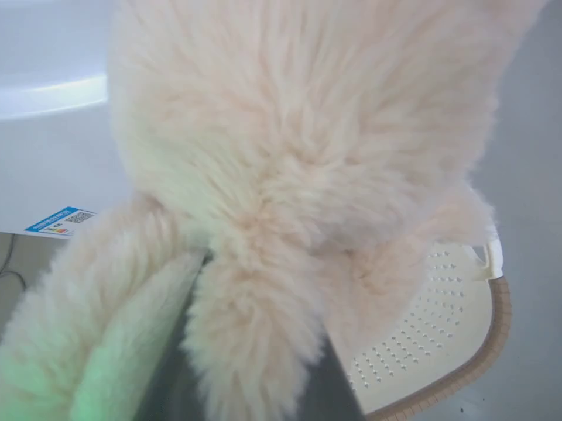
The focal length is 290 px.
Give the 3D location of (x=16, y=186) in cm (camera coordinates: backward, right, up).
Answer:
(-24.6, -25.3, 2.3)

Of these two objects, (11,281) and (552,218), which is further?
(11,281)

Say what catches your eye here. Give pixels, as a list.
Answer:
- plush toy (293, 147)

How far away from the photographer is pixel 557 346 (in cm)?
34.7

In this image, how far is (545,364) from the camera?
1.130 ft

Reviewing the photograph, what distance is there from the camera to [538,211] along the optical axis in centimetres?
38.3

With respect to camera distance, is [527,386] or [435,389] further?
[527,386]

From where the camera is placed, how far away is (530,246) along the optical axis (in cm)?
37.5

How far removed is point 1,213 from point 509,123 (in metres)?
0.64

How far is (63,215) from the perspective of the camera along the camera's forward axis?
330 millimetres

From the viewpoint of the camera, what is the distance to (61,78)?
192mm

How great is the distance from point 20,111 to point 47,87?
0.085ft

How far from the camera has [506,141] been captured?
408 mm

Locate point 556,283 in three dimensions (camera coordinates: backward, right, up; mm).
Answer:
(-362, 333, -89)

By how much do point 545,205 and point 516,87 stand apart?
17.5cm

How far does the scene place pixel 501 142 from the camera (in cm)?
40.9

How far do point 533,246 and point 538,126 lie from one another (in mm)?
168
